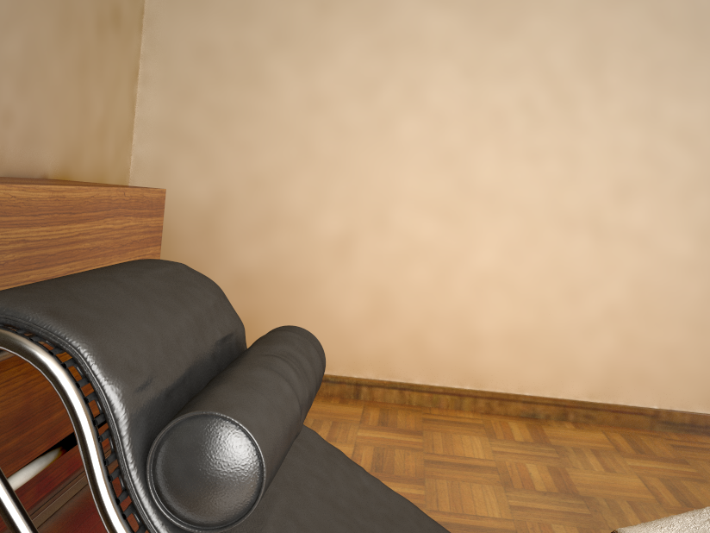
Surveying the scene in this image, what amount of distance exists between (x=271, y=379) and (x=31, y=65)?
2016 mm

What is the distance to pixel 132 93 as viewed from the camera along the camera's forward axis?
3.46 metres

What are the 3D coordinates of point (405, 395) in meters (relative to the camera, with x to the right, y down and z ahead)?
(0.23, 0.58, 3.55)

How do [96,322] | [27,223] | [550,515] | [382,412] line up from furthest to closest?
[382,412], [550,515], [27,223], [96,322]

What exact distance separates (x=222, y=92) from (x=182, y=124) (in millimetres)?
243

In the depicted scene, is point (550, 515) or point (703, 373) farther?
point (703, 373)

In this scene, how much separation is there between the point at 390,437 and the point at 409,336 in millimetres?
592

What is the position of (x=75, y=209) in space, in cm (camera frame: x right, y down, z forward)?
(-74, -15, 203)

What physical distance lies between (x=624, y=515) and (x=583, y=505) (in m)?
0.12

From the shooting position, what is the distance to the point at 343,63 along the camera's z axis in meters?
3.44

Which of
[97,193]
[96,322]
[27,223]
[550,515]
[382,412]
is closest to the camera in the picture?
[96,322]

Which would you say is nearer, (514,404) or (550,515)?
(550,515)

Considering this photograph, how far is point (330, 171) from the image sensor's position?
3491mm

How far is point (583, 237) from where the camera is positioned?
3434 mm

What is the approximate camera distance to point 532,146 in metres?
3.41

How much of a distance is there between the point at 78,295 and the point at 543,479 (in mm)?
2194

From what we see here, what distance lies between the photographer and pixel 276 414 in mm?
920

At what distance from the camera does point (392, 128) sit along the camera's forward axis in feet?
11.3

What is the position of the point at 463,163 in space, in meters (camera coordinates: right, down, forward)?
(0.49, -0.47, 3.44)

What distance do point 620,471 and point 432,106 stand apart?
1.69 m

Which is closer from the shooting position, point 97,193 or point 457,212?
point 97,193

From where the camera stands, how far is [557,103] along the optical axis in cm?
339

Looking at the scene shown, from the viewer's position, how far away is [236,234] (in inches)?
140
